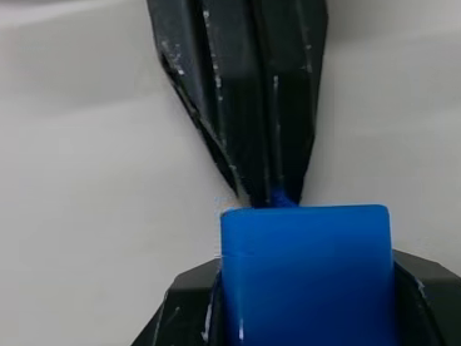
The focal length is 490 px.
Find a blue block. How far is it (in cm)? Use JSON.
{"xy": [306, 271], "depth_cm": 7.9}
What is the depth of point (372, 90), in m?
0.118
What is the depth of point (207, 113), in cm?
8.7
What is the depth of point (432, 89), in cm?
12.0
